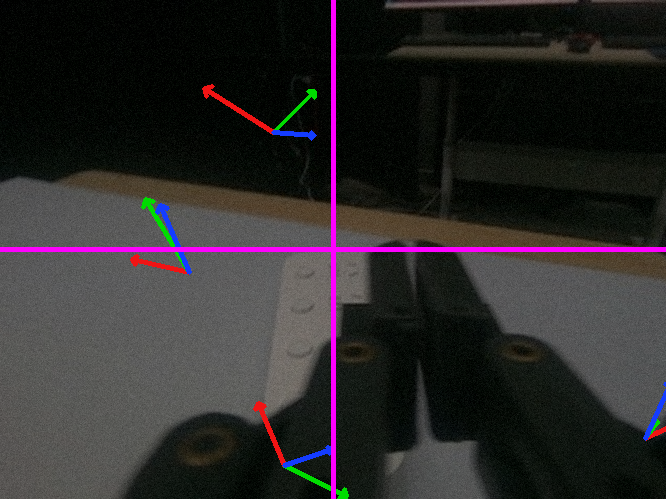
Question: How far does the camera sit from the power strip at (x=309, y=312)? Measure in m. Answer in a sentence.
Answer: The depth is 0.301 m.

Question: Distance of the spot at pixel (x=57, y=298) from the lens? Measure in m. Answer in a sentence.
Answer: It's 0.389 m away.

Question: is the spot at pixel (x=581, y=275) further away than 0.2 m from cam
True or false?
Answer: True

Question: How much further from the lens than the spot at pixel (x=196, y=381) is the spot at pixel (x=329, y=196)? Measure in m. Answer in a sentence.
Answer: The spot at pixel (x=329, y=196) sits 2.073 m further back.

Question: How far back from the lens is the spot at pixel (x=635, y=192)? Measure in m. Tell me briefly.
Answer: 1.644 m.

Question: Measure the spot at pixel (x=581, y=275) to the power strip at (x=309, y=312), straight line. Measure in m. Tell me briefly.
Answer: Just about 0.245 m.

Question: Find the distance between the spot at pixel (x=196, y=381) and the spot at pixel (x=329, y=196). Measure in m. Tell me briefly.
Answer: Around 2.105 m, point to point.

